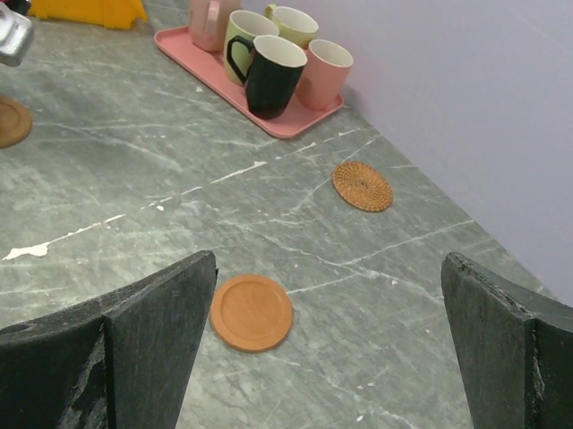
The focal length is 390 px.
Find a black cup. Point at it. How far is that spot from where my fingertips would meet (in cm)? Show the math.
Where the fingertips would meet: pixel (327, 261), depth ~ 14.9 cm
Black cup: pixel (278, 57), depth ~ 59.5 cm
Ahead = object depth - fingertip depth = 59.5 - 14.9 = 44.6 cm
Right of the fingertips ~ -9.2 cm
Down from the fingertips ~ -25.7 cm
Total distance = sqrt(ahead**2 + right**2 + down**2) = sqrt(44.6**2 + (-9.2)**2 + (-25.7)**2) = 52.3 cm
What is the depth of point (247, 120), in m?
0.633
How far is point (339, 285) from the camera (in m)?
0.497
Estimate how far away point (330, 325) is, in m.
0.456
